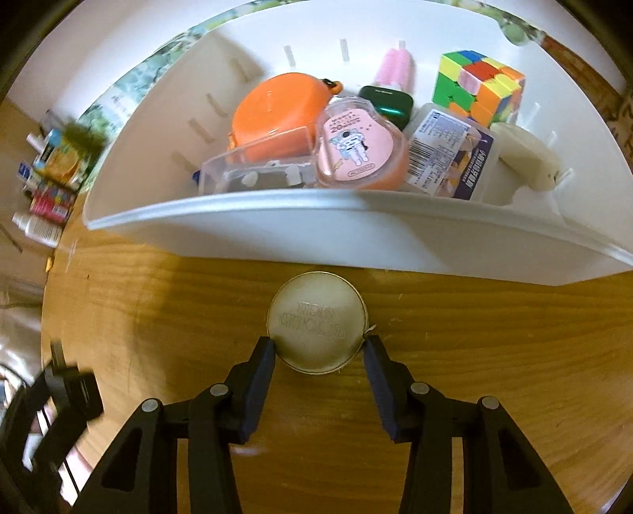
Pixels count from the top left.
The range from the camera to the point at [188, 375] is 146 mm.
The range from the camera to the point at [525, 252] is 64 mm.
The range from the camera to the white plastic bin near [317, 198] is 57 mm.
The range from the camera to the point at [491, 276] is 113 mm.
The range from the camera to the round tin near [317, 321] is 120 mm.
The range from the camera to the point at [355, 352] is 116 mm.
